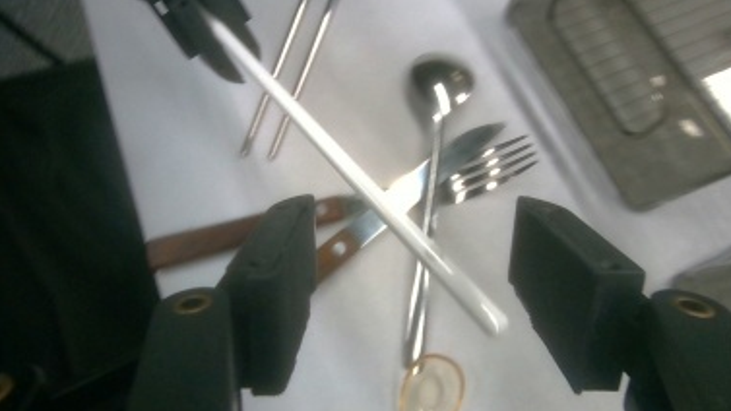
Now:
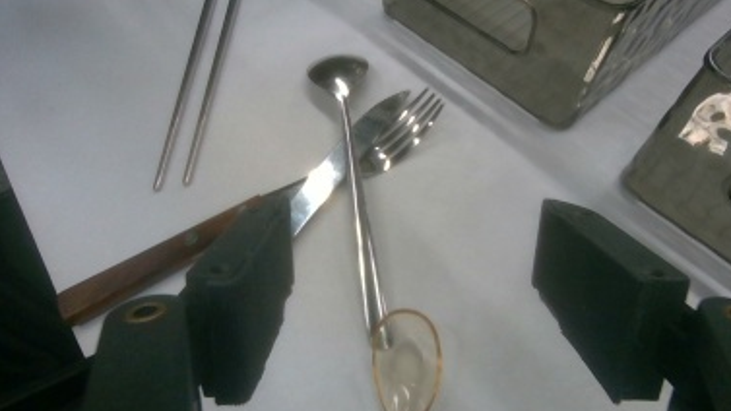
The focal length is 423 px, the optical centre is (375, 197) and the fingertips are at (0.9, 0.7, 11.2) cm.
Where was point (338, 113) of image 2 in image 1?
[430, 126]
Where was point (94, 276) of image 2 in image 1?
[180, 233]
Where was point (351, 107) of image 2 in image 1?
[446, 126]
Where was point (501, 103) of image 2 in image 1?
[589, 163]
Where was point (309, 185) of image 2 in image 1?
[388, 195]
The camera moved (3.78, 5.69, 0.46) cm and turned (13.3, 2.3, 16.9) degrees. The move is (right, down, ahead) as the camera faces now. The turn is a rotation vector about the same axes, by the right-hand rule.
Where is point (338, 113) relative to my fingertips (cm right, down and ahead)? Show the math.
Same point in image 1: (430, 126)
Lens distortion: small
With the camera's turn undone = (430, 126) rotated by (-13.3, -2.3, -16.9) degrees = (404, 213)
Shift in y = 213 - 113 = 100 px
Pixels from centre = 213 - 197 = 16 px
Depth = (focal length * move down - pixels from centre * move ahead) / shift = (423 * 5.69 - 16 * 0.46) / 100 = (2406.87 - 7.36) / 100 = 2399.51 / 100 = 24.0 cm
Right of the camera = (x - centre x) * depth / focal length = (338 - 375) * 24.0 / 423 = -2.1 cm
Down from the camera = (y - centre y) * depth / focal length = (113 - 197) * 24.0 / 423 = -4.8 cm
From the fingertips = (right, down, depth) - fingertips = (-2.1, -4.8, 24.0) - (0.9, 0.7, 11.2) = (-3.0, -5.5, 12.8) cm
Would the fingertips close on that exact spot? no
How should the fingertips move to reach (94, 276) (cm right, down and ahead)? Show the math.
Same point in image 1: (180, 233)
Lens distortion: small
With the camera's turn undone = (180, 233) rotated by (-13.3, -2.3, -16.9) degrees = (181, 400)
Shift in y = 400 - 276 = 124 px
Pixels from centre = 400 - 197 = 203 px
Depth = (focal length * move down - pixels from centre * move ahead) / shift = (423 * 5.69 - 203 * 0.46) / 124 = (2406.87 - 93.38) / 124 = 2313.49 / 124 = 18.7 cm
Right of the camera: about -12.6 cm
Down from the camera: about 3.5 cm
From the fingertips = (right, down, depth) - fingertips = (-12.6, 3.5, 18.7) - (0.9, 0.7, 11.2) = (-13.5, 2.8, 7.5) cm
Would the fingertips close on that exact spot? no
